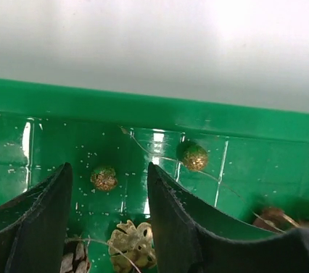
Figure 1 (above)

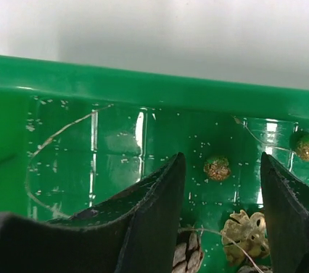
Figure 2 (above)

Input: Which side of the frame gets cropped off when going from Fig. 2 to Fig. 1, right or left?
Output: left
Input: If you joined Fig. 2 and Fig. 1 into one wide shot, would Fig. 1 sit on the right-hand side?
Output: yes
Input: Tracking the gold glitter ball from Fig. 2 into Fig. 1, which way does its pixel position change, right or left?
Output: left
